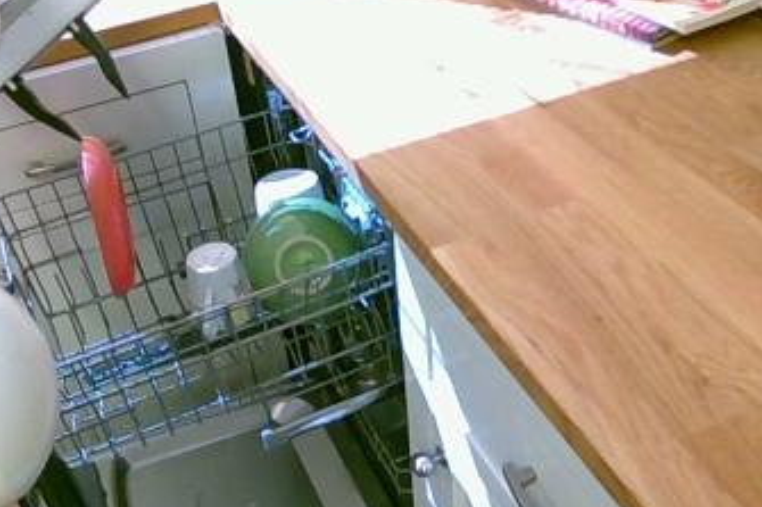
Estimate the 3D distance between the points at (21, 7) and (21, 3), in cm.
0.5
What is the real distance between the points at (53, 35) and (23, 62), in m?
0.045
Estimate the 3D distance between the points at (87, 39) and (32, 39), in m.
0.058
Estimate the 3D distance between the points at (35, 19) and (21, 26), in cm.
1.7
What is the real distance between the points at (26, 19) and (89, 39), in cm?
7.0
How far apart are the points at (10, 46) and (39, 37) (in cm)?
3.4
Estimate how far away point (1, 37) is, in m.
0.973
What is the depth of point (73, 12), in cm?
97.1
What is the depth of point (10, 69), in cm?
97.9
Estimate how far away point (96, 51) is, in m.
0.987
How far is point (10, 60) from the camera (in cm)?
97.7
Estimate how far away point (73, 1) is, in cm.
96.8
